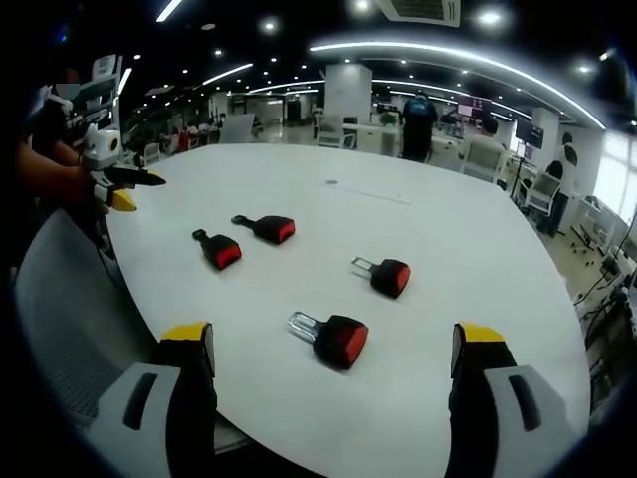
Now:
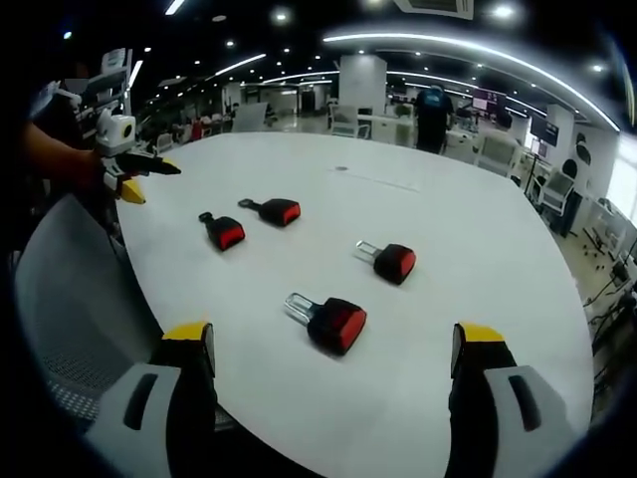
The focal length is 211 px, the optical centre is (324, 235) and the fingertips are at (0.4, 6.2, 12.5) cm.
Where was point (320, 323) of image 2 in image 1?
[326, 340]
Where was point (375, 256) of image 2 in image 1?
[372, 271]
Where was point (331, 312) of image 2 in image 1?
[335, 329]
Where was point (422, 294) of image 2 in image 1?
[418, 305]
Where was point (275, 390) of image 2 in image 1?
[285, 406]
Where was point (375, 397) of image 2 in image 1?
[379, 407]
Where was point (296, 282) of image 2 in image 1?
[295, 299]
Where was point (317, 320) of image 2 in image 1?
[321, 337]
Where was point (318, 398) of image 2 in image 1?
[327, 410]
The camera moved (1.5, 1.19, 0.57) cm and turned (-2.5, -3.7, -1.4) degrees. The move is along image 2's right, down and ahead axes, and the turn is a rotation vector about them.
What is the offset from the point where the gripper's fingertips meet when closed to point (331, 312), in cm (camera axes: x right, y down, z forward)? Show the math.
Same point in image 1: (335, 329)
Lens distortion: small
Without the rotation = (335, 329) rotated by (2.5, 3.7, 1.4) degrees = (346, 319)
Parallax in x = 346 - 331 = 15 px
Pixels from centre = 346 - 324 = 22 px
Depth = (focal length × move right - pixels from centre × move ahead) / parallax = (211 × 1.5 - 22 × 0.57) / 15 = (316.5 - 12.54) / 15 = 303.96 / 15 = 20.3 cm
Right of the camera ≈ 0.7 cm
Down from the camera ≈ 7.7 cm
Offset = (right, down, depth) - fingertips = (0.7, 7.7, 20.3) - (0.4, 6.2, 12.5) = (0.3, 1.5, 7.8) cm
Between the fingers? no
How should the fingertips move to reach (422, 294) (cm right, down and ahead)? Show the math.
Same point in image 1: (418, 305)
Lens distortion: noticeable, but triangulation still works here
Without the rotation = (418, 305) rotated by (2.5, 3.7, 1.4) degrees = (432, 299)
Parallax in x = 432 - 422 = 10 px
Pixels from centre = 432 - 324 = 108 px
Depth = (focal length × move right - pixels from centre × move ahead) / parallax = (211 × 1.5 - 108 × 0.57) / 10 = (316.5 - 61.56) / 10 = 254.94 / 10 = 25.5 cm
Right of the camera ≈ 13.2 cm
Down from the camera ≈ 7.9 cm
Offset = (right, down, depth) - fingertips = (13.2, 7.9, 25.5) - (0.4, 6.2, 12.5) = (12.8, 1.7, 13.0) cm
Between the fingers? no
